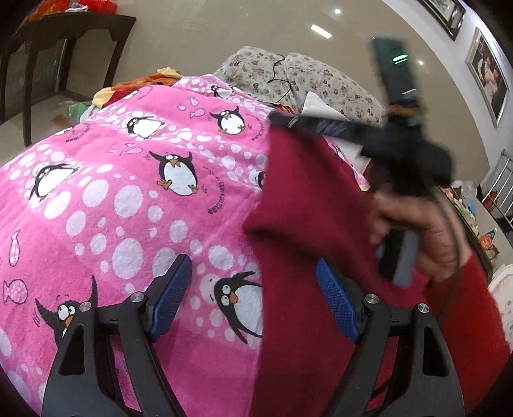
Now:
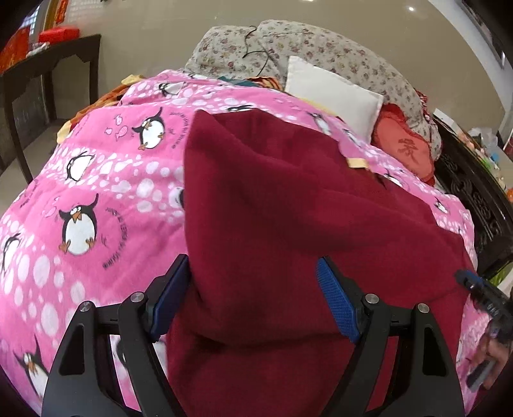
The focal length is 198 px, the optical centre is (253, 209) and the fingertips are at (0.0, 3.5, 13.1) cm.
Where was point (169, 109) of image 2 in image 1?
[244, 110]
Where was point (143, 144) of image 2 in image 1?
[223, 129]
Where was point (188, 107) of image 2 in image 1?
[258, 114]
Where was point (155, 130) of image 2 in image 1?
[235, 121]
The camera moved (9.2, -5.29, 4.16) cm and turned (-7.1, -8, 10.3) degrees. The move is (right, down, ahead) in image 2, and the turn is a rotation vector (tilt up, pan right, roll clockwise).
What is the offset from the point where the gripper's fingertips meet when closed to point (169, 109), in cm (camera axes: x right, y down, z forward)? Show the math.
Match in image 1: (244, 110)
Lens distortion: too large to triangulate
Depth by eye ≈ 19.5 cm
Right of the camera ≈ -9.8 cm
Down from the camera ≈ -11.7 cm
Offset = (right, down, depth) - fingertips = (-9.8, -11.7, 19.5) - (0.0, 3.5, 13.1) = (-9.8, -15.2, 6.4) cm
Between the fingers? no
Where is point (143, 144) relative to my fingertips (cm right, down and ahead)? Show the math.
Match in image 1: (223, 129)
Lens distortion: too large to triangulate
Depth by eye ≈ 18.0 cm
Right of the camera ≈ -11.8 cm
Down from the camera ≈ -6.9 cm
Offset = (right, down, depth) - fingertips = (-11.8, -6.9, 18.0) - (0.0, 3.5, 13.1) = (-11.8, -10.4, 4.9) cm
Between the fingers? no
